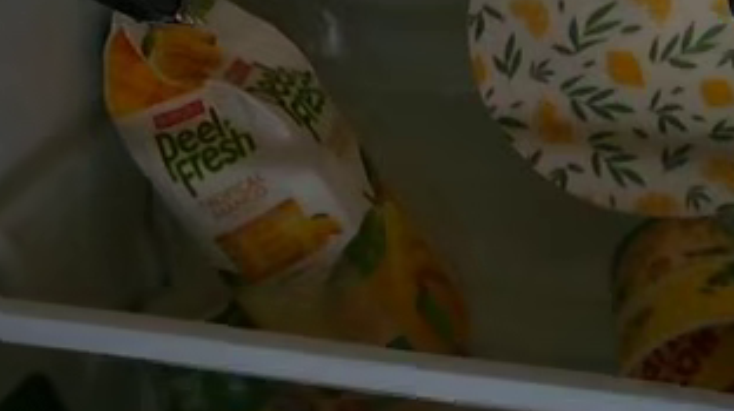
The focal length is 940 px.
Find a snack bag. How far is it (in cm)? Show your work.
Pixel: (219, 109)
Opposite edges: (198, 245), (354, 140)
Size in the image = √((354 - 198)² + (245 - 140)²) = 188 px
Physical size ≈ 5.5 cm
Distance from the camera = focal length · physical size / size in the image = 940 · 5.5 / 188 = 27.5 cm
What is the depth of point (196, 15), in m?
0.268
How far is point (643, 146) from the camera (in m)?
0.295
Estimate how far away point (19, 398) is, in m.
0.166
